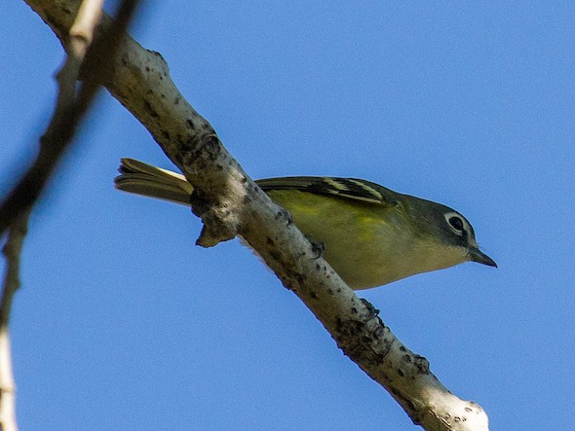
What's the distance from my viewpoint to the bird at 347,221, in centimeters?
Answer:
59.0
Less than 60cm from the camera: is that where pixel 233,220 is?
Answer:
yes
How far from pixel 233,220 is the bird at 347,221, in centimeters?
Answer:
16.5
